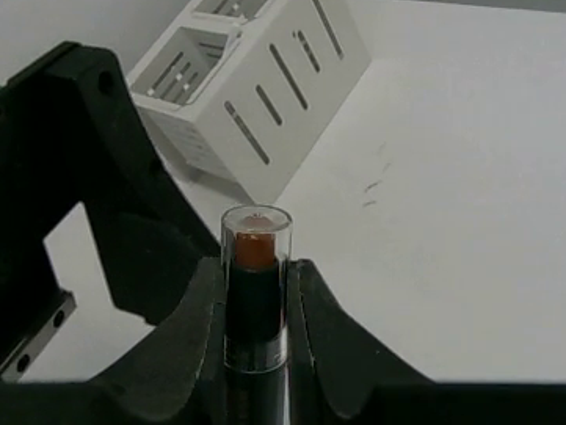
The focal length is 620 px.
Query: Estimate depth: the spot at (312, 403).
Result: 0.073 m
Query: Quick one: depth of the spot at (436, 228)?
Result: 0.460 m
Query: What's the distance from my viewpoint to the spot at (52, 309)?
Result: 0.212 m
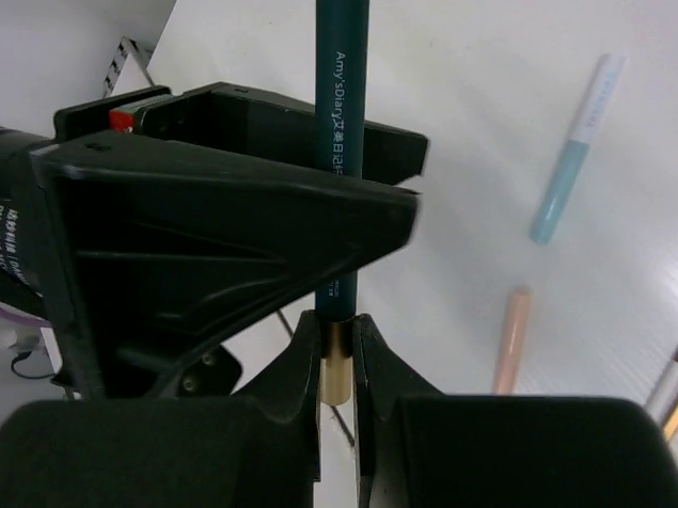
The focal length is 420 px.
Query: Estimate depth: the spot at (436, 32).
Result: 0.335 m
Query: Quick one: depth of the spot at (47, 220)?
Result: 0.097 m
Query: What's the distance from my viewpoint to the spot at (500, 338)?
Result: 0.308 m
